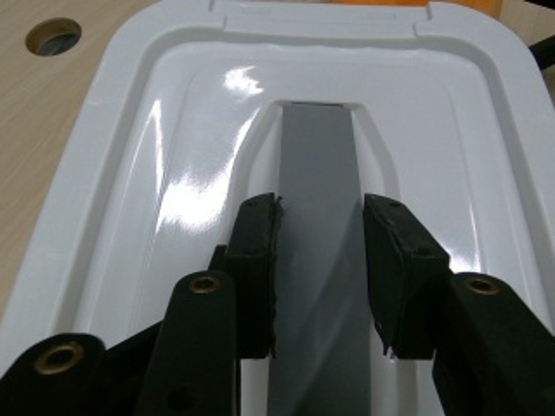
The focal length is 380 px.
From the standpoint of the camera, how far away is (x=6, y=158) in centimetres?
29.0

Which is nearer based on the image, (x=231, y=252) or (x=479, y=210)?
(x=231, y=252)

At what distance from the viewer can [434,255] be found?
2.91 inches

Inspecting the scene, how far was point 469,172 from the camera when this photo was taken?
138 mm

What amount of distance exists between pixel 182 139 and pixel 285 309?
0.287ft

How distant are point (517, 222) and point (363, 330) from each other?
0.072 meters

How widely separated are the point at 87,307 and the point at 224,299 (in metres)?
0.065

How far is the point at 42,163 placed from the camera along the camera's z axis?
0.287 metres

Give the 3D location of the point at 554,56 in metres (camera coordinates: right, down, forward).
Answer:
(0.221, -0.122, 0.293)

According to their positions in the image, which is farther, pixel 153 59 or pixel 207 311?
pixel 153 59

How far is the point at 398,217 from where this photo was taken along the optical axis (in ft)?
0.298

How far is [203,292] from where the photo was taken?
69 millimetres

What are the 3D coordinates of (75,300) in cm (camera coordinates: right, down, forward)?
(-5.6, 2.6, 10.6)

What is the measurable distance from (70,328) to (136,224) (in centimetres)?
3.8

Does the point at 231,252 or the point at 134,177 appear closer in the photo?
the point at 231,252

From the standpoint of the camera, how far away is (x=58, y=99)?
1.032ft

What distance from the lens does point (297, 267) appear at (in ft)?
0.315
